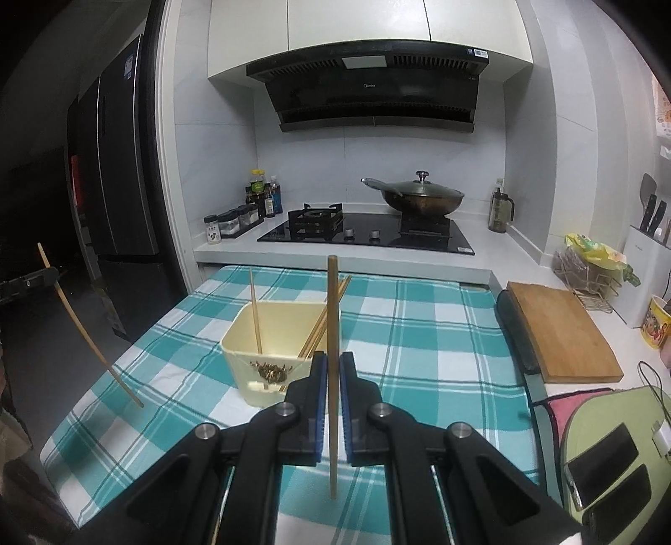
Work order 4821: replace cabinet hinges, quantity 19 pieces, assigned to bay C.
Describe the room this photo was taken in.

It is a kitchen with a gas hob, a range hood and white counters.

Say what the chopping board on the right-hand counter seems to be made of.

It seems to be made of wood.

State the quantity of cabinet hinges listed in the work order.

The work order lists 19 pieces.

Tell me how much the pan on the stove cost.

I can't tell its price from the photo.

What's the length of the vector from the cream holder near x=252, y=336 to the checked desk near x=420, y=356? Reply in plain English.

Roughly 311 millimetres.

how much behind the cream holder near x=252, y=336 is the spot at pixel x=164, y=233
Reply in plain English.

Around 384 millimetres, I think.

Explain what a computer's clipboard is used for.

It temporarily holds copied or cut data so that it can be pasted elsewhere.

